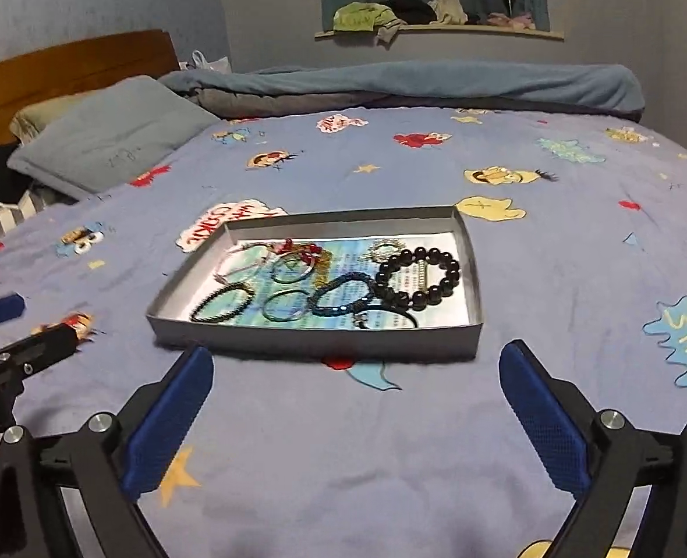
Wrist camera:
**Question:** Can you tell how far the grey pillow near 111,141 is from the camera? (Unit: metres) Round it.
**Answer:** I'd estimate 0.80 m.

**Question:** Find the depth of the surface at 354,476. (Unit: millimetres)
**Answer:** Roughly 190 mm.

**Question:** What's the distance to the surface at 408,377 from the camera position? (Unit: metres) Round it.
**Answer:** Maybe 0.25 m.

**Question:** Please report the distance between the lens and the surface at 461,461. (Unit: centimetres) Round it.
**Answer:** About 18 cm.

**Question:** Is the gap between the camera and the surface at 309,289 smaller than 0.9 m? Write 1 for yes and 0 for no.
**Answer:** 1

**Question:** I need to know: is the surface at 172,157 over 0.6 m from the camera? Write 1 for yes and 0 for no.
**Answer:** 1

